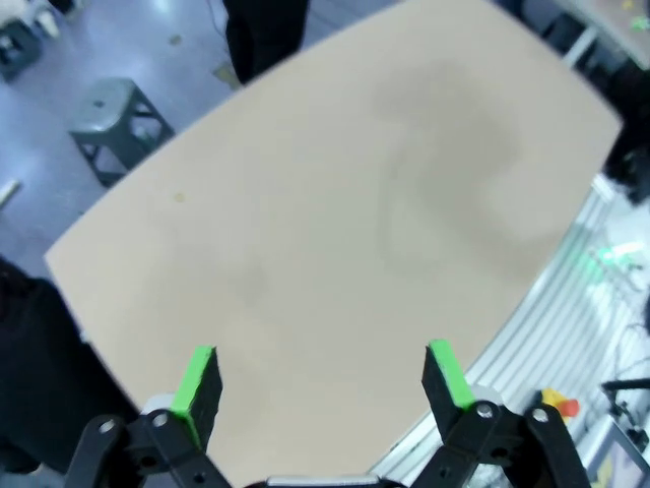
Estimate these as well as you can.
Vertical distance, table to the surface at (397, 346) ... 0.0 centimeters
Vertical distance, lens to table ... 51.9 centimeters
